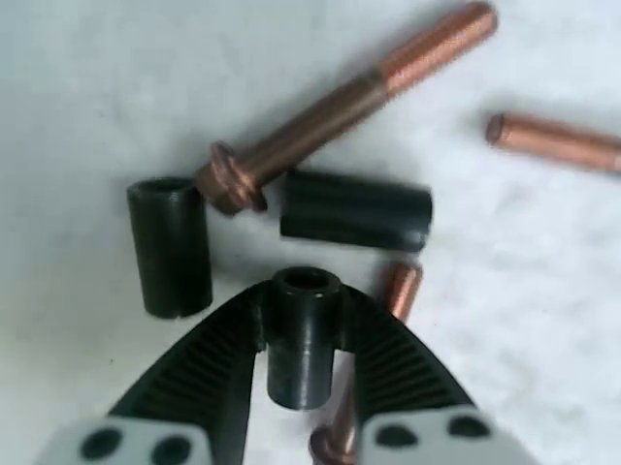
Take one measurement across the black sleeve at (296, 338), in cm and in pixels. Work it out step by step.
Real span: about 2.2 cm
Edges: (263, 339), (345, 337)
Apparent span = sqrt((345 - 263)^2 + (339 - 337)^2) = 82 px
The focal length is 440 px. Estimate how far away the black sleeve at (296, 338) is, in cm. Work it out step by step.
Distance = focal length * real span / apparent span = 440 * 2.2 / 82 = 11.8 cm
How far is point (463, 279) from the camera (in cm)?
13.0
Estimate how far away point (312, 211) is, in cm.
10.9
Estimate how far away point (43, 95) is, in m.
0.12
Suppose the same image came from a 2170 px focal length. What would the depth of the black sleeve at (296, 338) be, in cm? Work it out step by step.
Distance = focal length * real span / apparent span = 2170 * 2.2 / 82 = 58.2 cm
